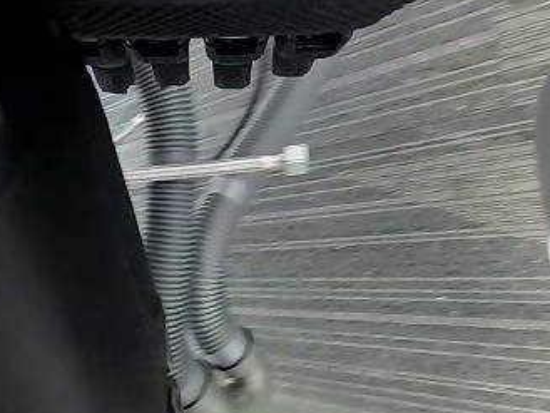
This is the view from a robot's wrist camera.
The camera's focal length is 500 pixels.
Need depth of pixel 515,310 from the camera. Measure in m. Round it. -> 0.64 metres
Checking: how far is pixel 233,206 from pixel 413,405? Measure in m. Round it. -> 0.49 metres
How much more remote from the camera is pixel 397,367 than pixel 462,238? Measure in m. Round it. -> 0.10 metres
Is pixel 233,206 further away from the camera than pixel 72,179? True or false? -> true
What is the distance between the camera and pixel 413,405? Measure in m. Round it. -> 0.75 metres
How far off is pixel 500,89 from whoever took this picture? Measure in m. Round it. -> 0.58 metres
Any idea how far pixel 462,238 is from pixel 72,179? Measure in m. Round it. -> 0.64 metres
